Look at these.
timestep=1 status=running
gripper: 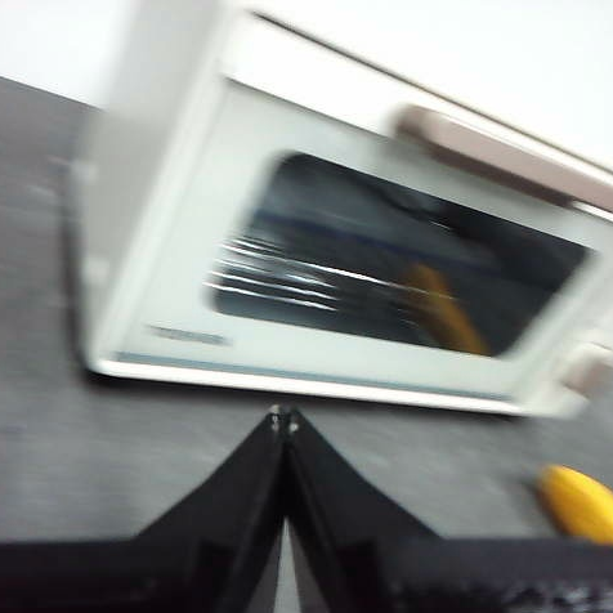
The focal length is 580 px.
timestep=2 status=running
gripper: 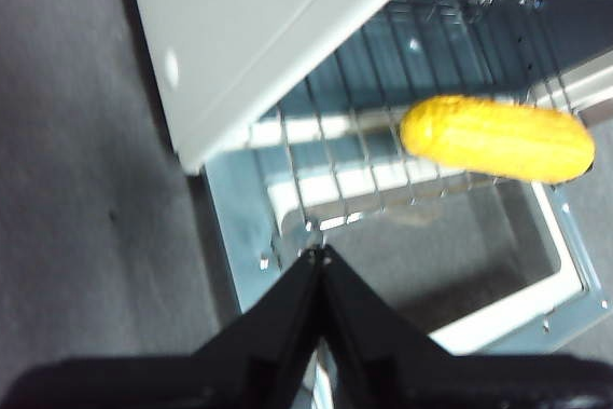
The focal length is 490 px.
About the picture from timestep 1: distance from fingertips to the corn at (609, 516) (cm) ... 31.2
